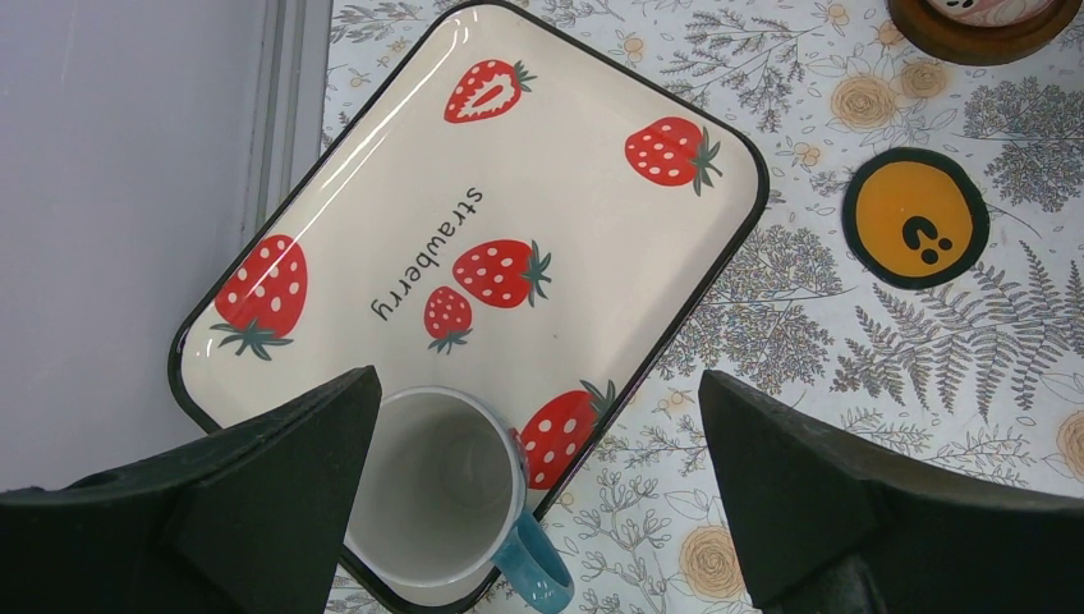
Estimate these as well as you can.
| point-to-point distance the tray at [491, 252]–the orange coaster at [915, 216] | 26.5 cm |
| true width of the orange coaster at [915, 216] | 8.4 cm |
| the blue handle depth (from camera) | 23.5 cm |
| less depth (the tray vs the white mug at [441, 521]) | the white mug |
